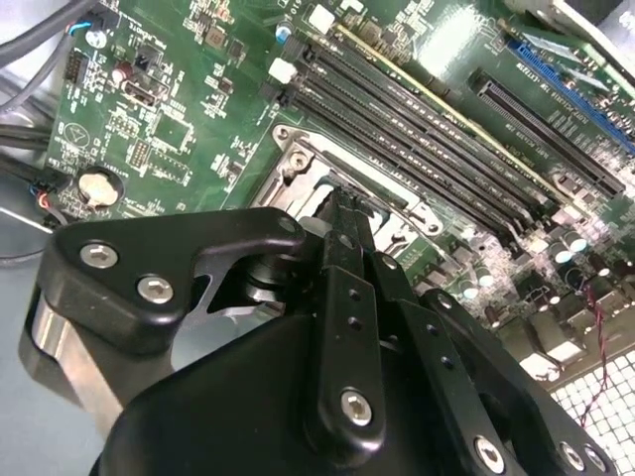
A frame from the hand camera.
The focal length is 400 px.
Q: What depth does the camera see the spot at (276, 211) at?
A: 114 millimetres
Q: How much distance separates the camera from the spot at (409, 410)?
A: 75 millimetres
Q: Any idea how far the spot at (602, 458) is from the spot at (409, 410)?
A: 43 millimetres
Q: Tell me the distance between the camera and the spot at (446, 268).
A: 222 millimetres
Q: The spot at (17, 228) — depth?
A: 210 millimetres
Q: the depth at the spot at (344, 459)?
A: 58 millimetres
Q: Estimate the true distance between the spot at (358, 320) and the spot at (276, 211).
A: 44 millimetres
